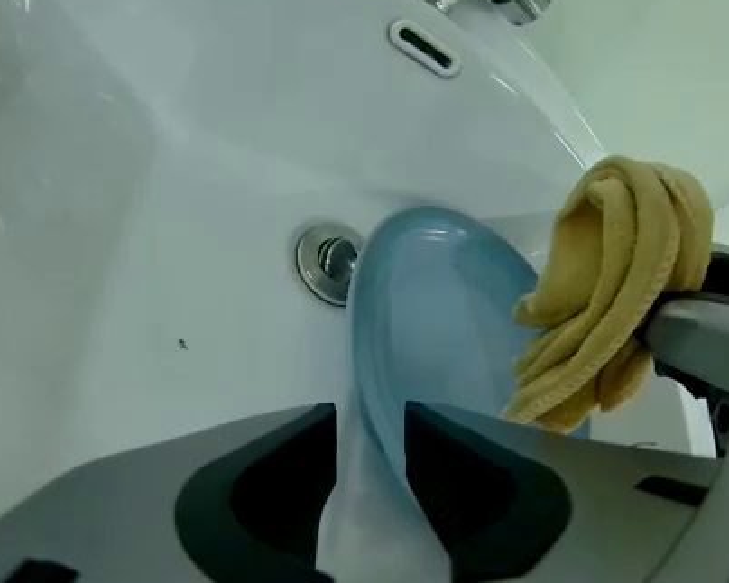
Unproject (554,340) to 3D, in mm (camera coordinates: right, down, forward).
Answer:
(87, 24, 111)

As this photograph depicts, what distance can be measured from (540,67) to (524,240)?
19.8 cm

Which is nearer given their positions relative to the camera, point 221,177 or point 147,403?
point 147,403

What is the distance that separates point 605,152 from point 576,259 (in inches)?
15.26

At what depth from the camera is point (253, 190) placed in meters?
0.160

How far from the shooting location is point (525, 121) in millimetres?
177

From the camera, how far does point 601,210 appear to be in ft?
0.282

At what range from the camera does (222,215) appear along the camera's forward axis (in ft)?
0.468

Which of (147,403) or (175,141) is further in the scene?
(175,141)

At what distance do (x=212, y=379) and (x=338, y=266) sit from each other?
100 mm

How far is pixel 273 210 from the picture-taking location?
16.4 centimetres

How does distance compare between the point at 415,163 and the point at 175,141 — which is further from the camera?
the point at 415,163

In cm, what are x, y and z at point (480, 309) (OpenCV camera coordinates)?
(10.0, 1.7, 22.5)

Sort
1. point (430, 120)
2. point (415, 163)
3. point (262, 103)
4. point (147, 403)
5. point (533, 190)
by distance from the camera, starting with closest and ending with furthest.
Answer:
1. point (147, 403)
2. point (262, 103)
3. point (430, 120)
4. point (415, 163)
5. point (533, 190)

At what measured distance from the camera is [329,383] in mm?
149

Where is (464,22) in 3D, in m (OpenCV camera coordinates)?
(0.087, -0.228, 0.162)

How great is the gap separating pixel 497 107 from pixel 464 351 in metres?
0.187

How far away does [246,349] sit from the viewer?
12.9 centimetres

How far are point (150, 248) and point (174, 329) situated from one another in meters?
0.042

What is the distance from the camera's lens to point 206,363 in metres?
0.114

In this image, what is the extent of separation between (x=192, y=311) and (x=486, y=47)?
311 mm

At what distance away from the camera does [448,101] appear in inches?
6.29

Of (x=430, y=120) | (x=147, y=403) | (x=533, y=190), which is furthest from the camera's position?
(x=533, y=190)
